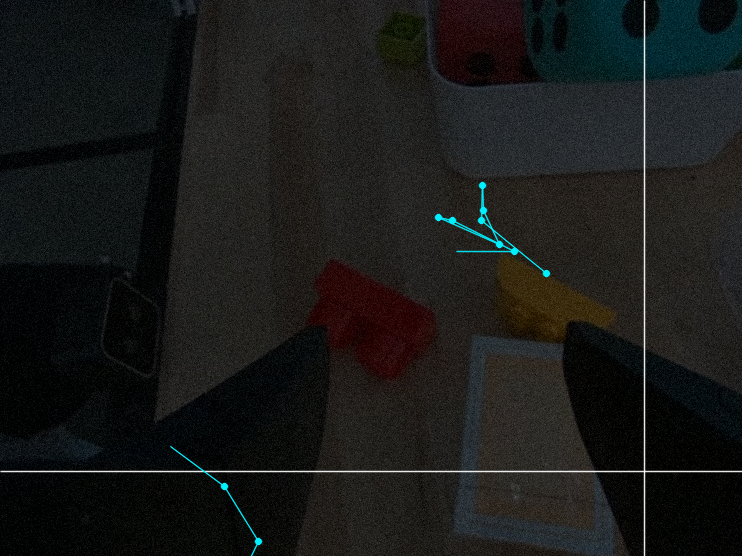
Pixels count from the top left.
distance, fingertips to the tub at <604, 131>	22.8 centimetres.
